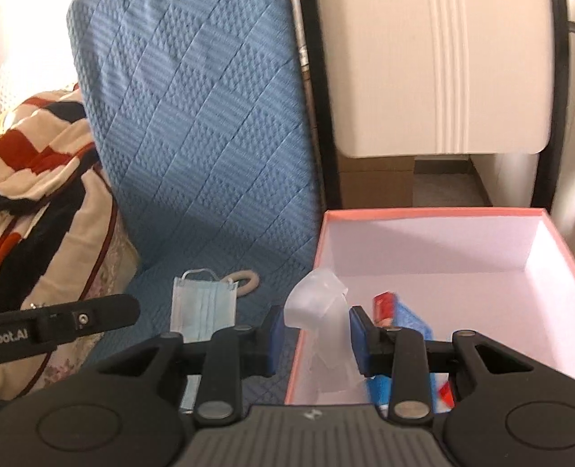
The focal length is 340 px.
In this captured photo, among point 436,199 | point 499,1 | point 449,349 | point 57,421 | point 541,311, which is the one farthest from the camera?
point 436,199

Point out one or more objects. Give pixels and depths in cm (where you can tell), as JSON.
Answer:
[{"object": "folded face mask", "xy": [202, 310], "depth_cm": 43.9}, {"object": "striped blanket", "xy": [16, 166]}, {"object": "blue quilted cover", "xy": [201, 135], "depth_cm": 44.6}]

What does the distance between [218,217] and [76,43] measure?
37.9cm

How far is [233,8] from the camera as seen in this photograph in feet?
1.101

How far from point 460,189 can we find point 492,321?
3.112 ft

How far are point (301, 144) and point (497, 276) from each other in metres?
0.343

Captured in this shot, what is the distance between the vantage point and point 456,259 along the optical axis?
0.439 metres

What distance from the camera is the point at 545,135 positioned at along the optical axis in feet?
1.107

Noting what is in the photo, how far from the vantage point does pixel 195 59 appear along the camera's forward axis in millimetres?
384

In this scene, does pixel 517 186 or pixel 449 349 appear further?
pixel 517 186

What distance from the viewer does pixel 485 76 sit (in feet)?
1.058

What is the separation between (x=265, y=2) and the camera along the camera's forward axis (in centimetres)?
31.9

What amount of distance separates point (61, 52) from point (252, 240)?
1481mm

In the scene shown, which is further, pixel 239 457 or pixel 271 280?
pixel 271 280

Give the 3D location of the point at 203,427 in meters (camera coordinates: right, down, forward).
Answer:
(-0.016, 0.035, 0.052)

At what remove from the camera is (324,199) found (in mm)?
451

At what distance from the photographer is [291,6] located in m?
0.320

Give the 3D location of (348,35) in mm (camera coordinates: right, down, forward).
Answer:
(66, -229, 335)
